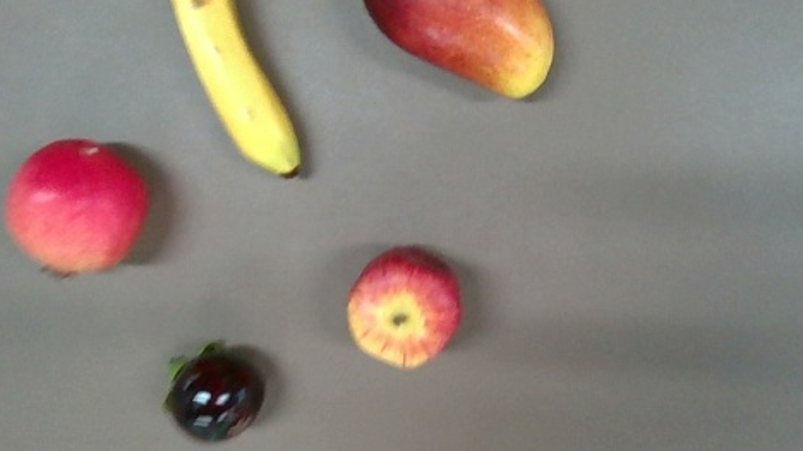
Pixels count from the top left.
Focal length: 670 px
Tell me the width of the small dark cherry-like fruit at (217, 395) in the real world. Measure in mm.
59 millimetres

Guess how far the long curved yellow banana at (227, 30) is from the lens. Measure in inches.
14.8 inches

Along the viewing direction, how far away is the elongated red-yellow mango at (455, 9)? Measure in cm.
34.4 centimetres

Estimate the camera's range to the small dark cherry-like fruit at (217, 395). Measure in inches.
16.5 inches

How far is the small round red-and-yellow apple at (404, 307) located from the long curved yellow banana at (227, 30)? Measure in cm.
18.7 centimetres

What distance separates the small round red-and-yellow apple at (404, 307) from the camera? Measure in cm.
38.0 centimetres

